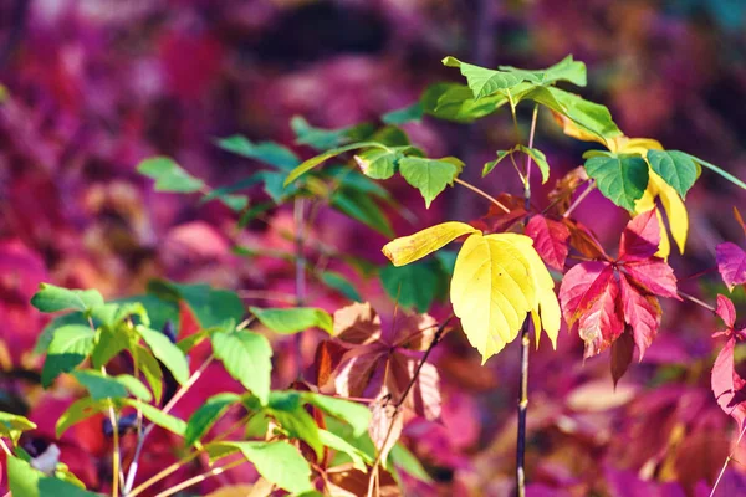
Question: gripper aperture needed for the red leaf at (639,314) in cm?
Answer: Approximately 2.2 centimetres.

Question: open gripper how much for the yellow leaf at (492,290) in cm?
Answer: 4.8 centimetres wide.

Question: Give the true size of the yellow leaf at (492,290) along its longest axis. (in cm)
Answer: around 7.4 centimetres

